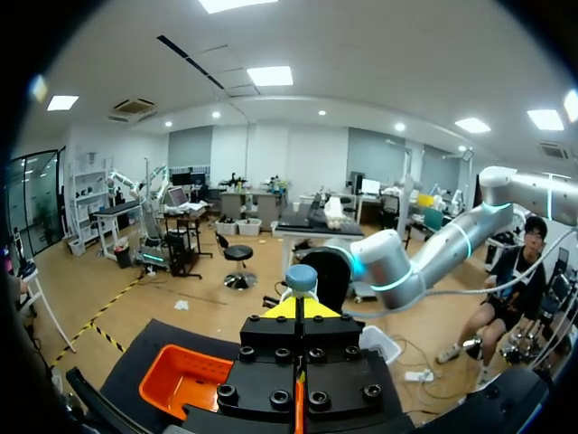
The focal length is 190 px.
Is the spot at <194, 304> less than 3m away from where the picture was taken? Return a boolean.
True
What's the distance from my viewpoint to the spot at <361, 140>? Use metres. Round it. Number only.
4.6
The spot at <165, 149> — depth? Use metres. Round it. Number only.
4.6
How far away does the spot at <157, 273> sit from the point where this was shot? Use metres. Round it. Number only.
1.9
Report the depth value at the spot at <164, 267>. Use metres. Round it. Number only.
2.0
